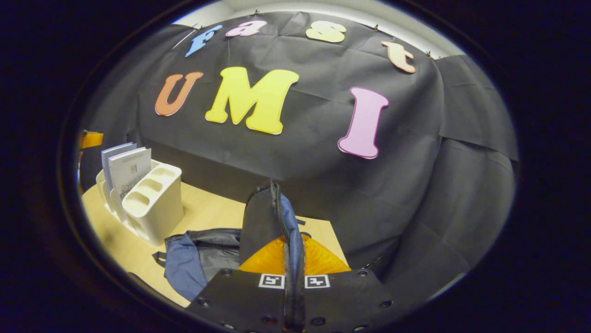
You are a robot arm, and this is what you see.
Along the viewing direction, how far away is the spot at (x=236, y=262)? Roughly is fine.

13 in

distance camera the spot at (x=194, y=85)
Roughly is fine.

19 in

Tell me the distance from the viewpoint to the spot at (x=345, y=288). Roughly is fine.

2 in

